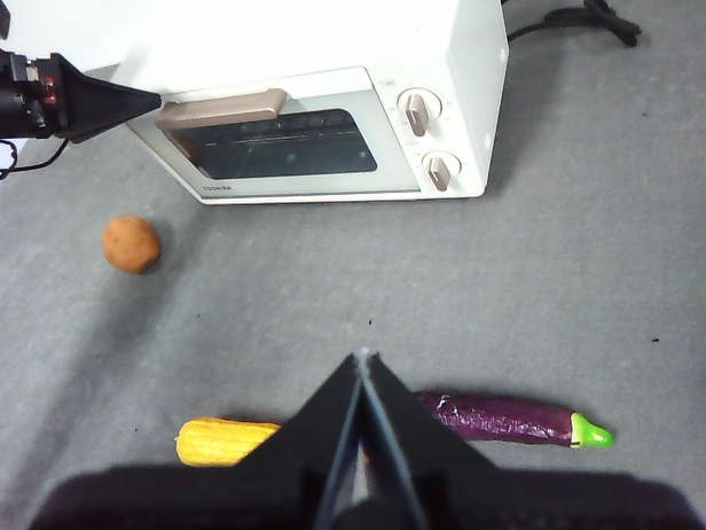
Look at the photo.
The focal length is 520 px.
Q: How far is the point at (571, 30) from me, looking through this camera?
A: About 61.5 centimetres.
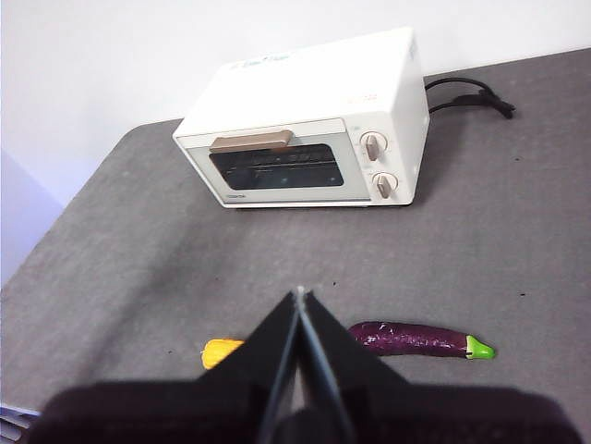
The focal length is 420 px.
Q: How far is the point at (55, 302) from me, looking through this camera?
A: About 80.3 centimetres.
